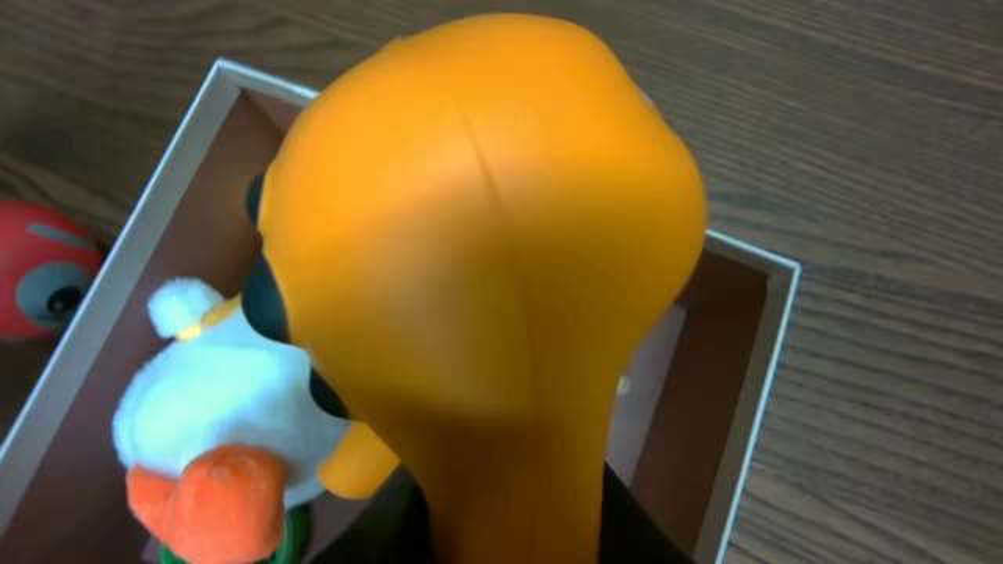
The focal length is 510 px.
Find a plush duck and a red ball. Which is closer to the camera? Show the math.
Plush duck: pixel (224, 433), depth ≈ 15.6 cm
Red ball: pixel (50, 256), depth ≈ 20.8 cm
Compare the depths: 15.6 < 20.8
Closer: plush duck
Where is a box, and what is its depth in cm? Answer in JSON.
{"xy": [687, 412], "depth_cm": 18.7}
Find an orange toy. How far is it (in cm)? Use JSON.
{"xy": [481, 216], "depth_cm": 5.9}
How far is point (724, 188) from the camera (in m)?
0.244
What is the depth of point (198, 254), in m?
0.181
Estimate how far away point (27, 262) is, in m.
0.201
